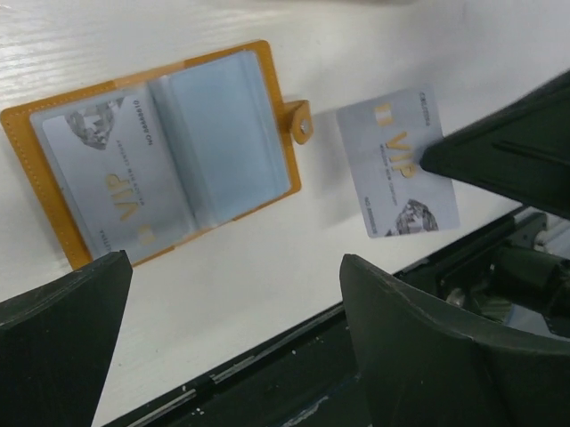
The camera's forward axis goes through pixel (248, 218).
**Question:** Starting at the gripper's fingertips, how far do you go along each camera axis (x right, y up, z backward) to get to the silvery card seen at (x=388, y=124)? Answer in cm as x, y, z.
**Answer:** (8.2, 6.8, -6.2)

